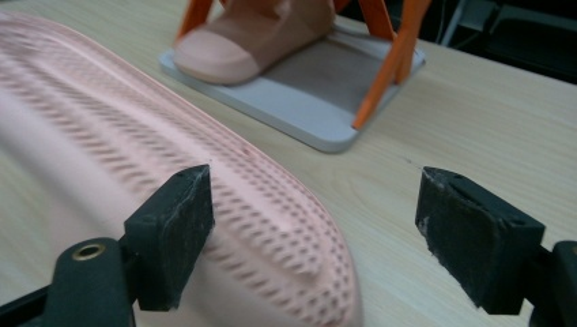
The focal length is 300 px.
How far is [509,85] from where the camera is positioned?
0.372 m

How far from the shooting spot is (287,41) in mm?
341

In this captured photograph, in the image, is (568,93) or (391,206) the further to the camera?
(568,93)

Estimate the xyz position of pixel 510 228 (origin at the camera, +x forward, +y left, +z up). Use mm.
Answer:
(63, -48, -14)

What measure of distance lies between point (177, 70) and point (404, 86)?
10.15 inches

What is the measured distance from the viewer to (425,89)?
13.70 inches

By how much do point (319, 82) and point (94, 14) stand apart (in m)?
0.371

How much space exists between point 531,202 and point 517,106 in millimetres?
158

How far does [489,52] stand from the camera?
3.412 feet

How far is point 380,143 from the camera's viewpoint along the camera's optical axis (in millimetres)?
268

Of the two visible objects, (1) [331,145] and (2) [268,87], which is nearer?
(1) [331,145]

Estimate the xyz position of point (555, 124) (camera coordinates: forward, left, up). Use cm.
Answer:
(31.4, -28.6, 4.1)

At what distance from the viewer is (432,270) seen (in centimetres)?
18.2

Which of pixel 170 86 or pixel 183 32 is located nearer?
pixel 170 86

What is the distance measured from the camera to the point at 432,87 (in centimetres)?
35.3

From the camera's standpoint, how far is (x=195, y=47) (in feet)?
0.952

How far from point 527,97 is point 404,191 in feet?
0.839
